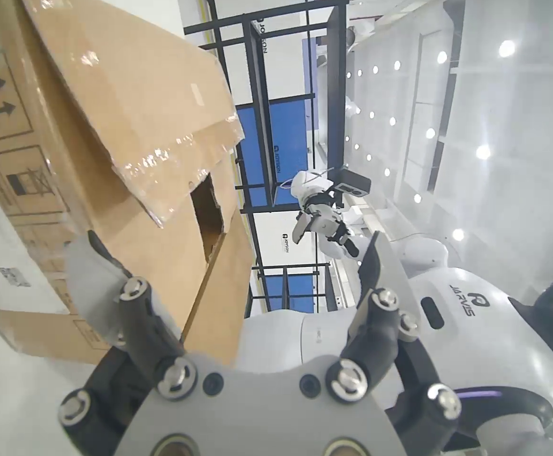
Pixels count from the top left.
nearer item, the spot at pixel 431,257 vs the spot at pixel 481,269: the spot at pixel 431,257
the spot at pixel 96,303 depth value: 0.077m
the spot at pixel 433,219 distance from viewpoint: 4.877m
